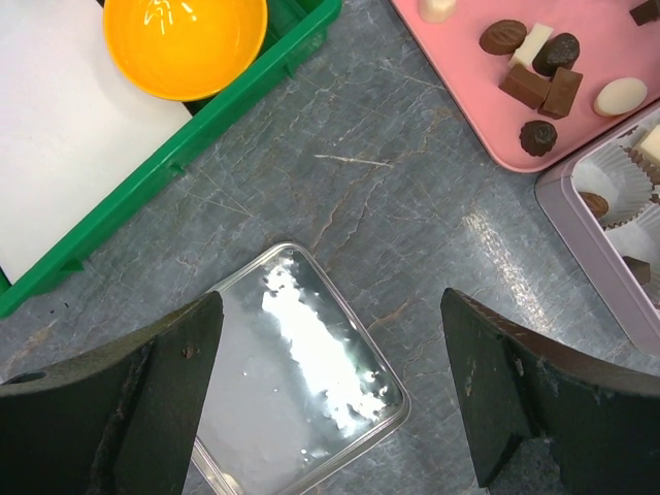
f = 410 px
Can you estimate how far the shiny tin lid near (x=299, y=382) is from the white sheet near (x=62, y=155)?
Around 28.6 cm.
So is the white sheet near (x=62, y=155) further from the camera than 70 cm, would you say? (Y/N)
N.
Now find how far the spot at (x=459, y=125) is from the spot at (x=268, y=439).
Around 31.8 cm.
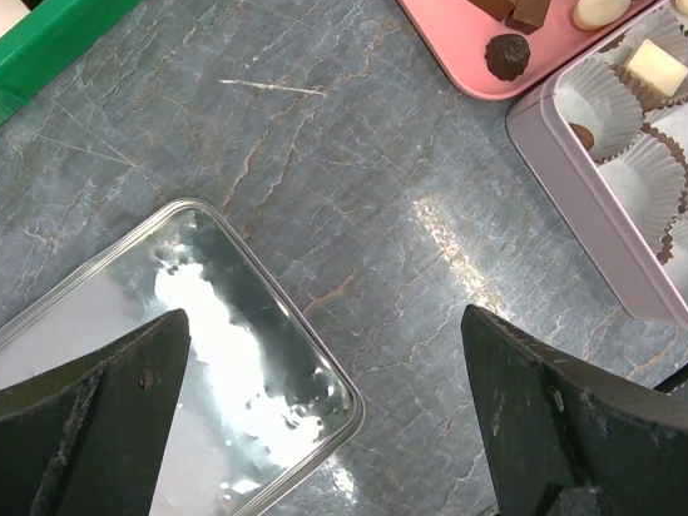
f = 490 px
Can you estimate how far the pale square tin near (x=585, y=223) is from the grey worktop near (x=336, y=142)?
Around 16.8 cm.
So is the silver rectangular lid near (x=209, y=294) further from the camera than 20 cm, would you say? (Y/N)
Y.
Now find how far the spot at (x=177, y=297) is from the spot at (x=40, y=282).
Around 8.4 cm.
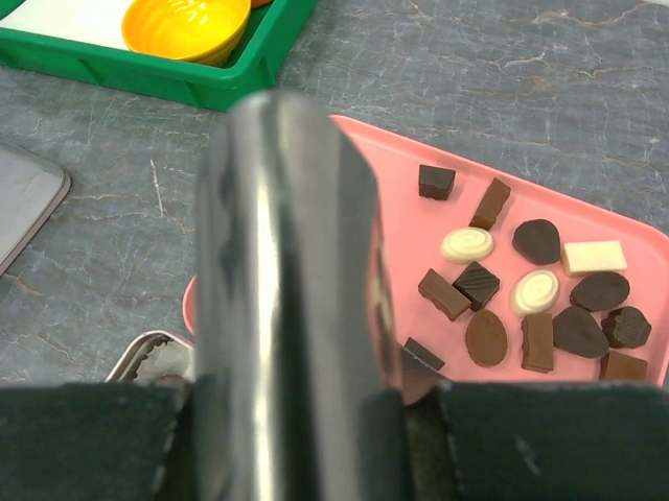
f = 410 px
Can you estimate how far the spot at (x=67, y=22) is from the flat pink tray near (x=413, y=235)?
Around 46.8 cm.
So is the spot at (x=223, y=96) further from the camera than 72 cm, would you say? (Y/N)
N.
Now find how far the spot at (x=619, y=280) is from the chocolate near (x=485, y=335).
Around 9.6 cm.
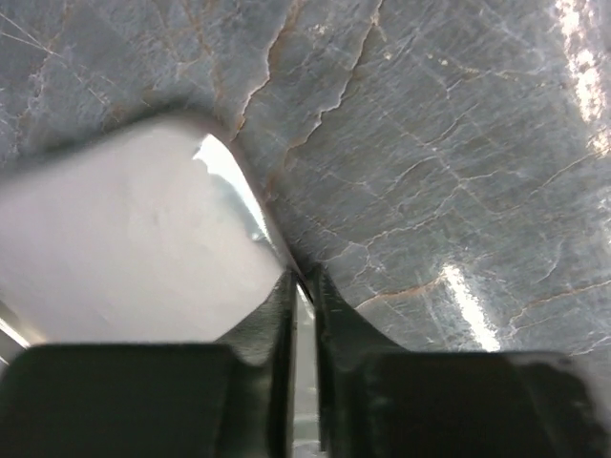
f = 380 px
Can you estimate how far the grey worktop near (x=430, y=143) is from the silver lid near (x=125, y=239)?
Around 12.3 cm.
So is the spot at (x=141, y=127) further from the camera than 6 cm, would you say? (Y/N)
Y.
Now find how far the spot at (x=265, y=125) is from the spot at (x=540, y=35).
Around 7.8 cm.
